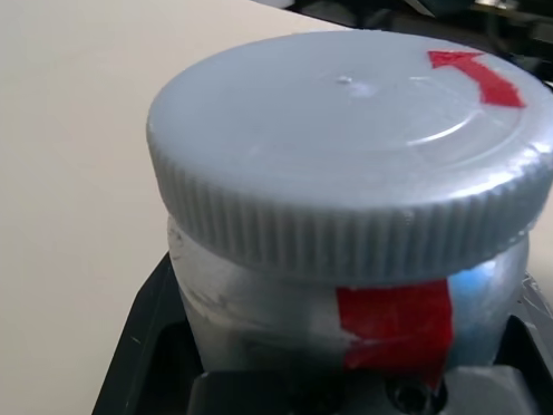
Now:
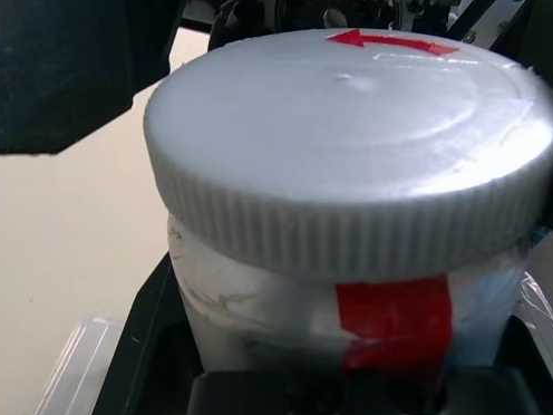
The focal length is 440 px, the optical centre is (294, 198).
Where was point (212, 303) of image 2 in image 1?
on the gripper
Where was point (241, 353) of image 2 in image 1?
on the gripper
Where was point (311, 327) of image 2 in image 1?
moved
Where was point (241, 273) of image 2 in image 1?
moved
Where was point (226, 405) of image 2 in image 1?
on the gripper
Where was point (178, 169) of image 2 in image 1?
on the gripper
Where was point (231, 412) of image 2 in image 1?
on the gripper
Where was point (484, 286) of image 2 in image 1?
on the gripper
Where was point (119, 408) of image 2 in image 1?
on the gripper
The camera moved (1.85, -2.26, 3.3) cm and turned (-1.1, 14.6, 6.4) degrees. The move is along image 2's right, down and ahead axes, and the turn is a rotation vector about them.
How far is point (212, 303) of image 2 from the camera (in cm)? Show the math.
Same point in image 1: it moves with the camera, so can't triangulate
Estimated depth ≈ 6.9 cm
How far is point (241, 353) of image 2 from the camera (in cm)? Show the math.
Same point in image 1: it moves with the camera, so can't triangulate
Estimated depth ≈ 7.0 cm
